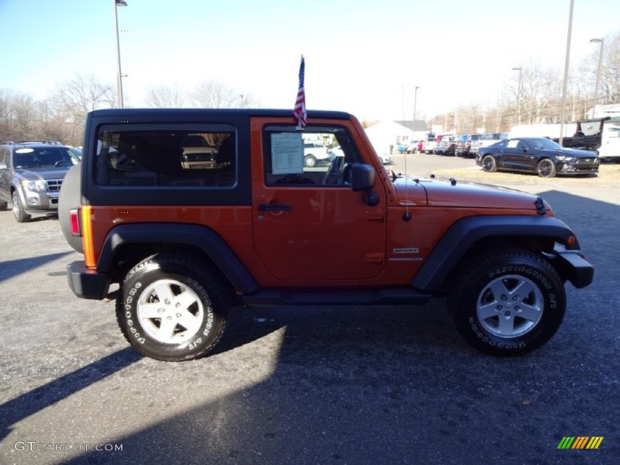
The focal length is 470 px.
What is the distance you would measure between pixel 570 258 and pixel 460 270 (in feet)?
3.05

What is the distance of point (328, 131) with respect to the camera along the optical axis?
361cm

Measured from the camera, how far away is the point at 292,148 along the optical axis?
3.56 metres

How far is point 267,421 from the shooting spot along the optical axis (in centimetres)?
289

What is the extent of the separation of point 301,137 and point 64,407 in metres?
2.49

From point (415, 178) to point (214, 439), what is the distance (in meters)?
2.85

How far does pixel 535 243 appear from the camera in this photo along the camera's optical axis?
12.9ft

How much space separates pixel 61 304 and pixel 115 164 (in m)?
2.31

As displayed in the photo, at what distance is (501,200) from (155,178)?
2728mm

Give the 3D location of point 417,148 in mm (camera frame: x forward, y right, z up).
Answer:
(49156, 11334, 8907)

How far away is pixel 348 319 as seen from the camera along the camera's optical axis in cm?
452

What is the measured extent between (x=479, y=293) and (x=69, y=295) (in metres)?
4.45

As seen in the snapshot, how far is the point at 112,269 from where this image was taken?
371cm

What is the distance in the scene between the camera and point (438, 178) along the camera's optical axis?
4.70 m

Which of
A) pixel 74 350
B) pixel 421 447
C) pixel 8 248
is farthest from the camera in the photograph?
pixel 8 248

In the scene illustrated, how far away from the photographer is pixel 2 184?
1114 cm

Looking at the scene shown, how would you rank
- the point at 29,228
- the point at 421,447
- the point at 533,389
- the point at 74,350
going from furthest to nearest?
the point at 29,228
the point at 74,350
the point at 533,389
the point at 421,447

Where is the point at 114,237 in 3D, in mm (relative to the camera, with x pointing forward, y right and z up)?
(3467, -1452, -34)

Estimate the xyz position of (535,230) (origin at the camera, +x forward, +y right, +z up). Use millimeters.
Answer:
(3584, 1734, 12)

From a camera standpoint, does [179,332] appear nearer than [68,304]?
Yes

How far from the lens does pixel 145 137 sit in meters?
3.53

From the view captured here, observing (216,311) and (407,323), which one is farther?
(407,323)
